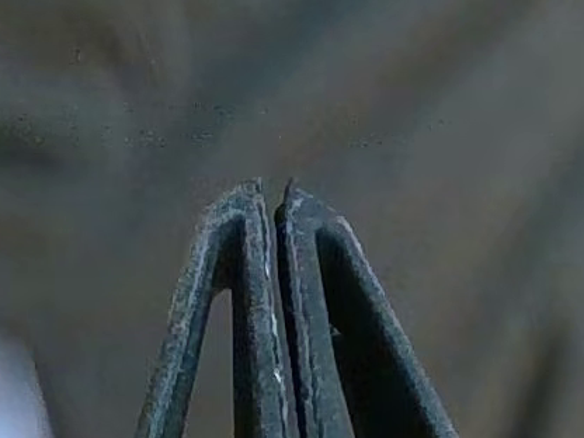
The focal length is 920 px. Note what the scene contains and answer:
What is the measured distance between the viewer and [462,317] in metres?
0.27

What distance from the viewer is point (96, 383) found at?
204 mm

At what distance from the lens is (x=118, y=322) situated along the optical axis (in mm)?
207

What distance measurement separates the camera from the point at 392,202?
0.25 metres

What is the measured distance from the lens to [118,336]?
20.7cm

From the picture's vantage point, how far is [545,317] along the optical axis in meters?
0.28
